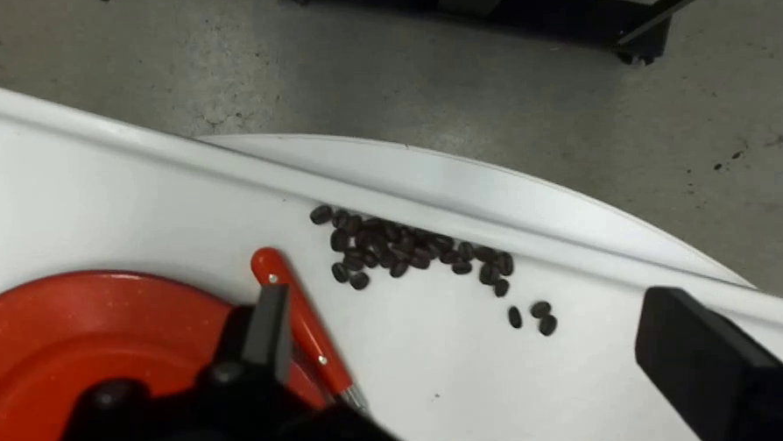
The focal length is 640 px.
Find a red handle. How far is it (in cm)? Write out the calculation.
Position in the image: (267, 263)
Opposite edges: (259, 250), (343, 389)
Size in pixels = √((343 - 259)² + (389 - 250)²) = 162 px
Actual size ≈ 8.4 cm
Depth = focal length × actual size / size in pixels = 640 × 8.4 / 162 = 33.2 cm
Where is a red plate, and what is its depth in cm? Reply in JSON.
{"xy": [81, 329], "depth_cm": 33.2}
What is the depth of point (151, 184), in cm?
33.3
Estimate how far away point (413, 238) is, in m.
0.328
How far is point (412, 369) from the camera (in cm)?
34.0
